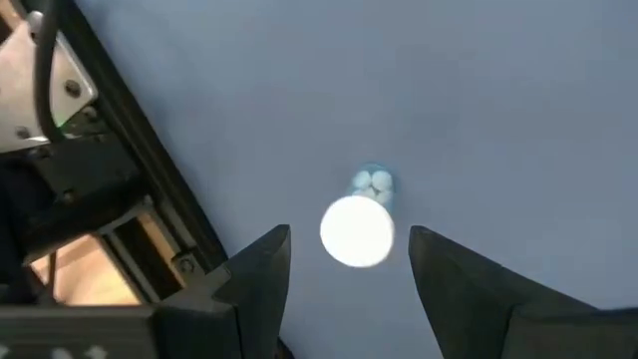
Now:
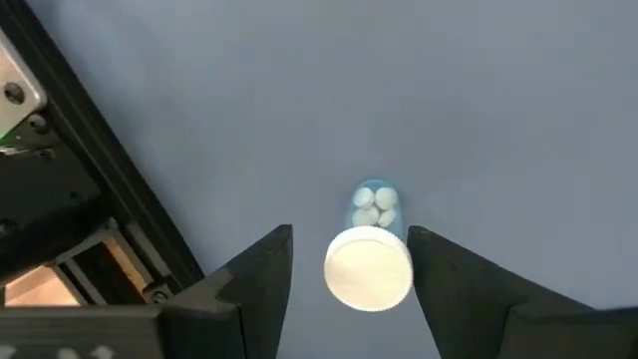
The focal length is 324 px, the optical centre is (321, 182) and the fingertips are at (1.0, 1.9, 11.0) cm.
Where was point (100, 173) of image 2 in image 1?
[139, 157]
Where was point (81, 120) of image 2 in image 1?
[124, 112]
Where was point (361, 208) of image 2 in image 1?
[359, 189]
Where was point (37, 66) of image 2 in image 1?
[90, 66]
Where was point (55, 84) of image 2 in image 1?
[103, 82]
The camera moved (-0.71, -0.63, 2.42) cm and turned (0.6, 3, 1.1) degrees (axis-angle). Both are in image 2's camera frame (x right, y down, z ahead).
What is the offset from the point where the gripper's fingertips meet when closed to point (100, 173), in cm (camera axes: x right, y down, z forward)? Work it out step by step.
Match in image 1: (139, 157)
Lens distortion: small
With the camera's turn undone = (139, 157) rotated by (-0.6, -3, -1.1) degrees = (116, 163)
Shift in x = 116 − 100 = 16 px
Pixels from centre = 116 − 321 = -205 px
Depth = (focal length × move right − pixels from centre × move ahead) ÷ shift = (324 × (-0.71) − (-205) × 2.42) ÷ 16 = (-230.04 − (-496.1)) ÷ 16 = 266.06 ÷ 16 = 16.6 cm
Right of the camera ≈ -11.5 cm
Down from the camera ≈ -0.5 cm
Offset = (right, down, depth) − fingertips = (-11.5, -0.5, 16.6) − (1.0, 1.9, 11.0) = (-12.5, -2.4, 5.6) cm
Is that point where the fingertips would close? no
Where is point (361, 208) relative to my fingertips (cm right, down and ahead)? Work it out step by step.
Match in image 1: (359, 189)
Lens distortion: small
With the camera's turn undone = (359, 189) rotated by (-0.6, -3, -1.1) degrees = (342, 192)
Shift in x = 342 − 361 = -19 px
Pixels from centre = 342 − 321 = 21 px
Depth = (focal length × move right − pixels from centre × move ahead) ÷ shift = (324 × (-0.71) − 21 × 2.42) ÷ (-19) = (-230.04 − 50.82) ÷ (-19) = -280.86 ÷ (-19) = 14.8 cm
Right of the camera = (x − centre x) × depth ÷ focal length = (361 − 321) × 14.8 ÷ 324 = 1.8 cm
Down from the camera = (y − centre y) × depth ÷ focal length = (208 − 182) × 14.8 ÷ 324 = 1.2 cm
Offset = (right, down, depth) − fingertips = (1.8, 1.2, 14.8) − (1.0, 1.9, 11.0) = (0.8, -0.7, 3.8) cm
Is that point where the fingertips would close? no
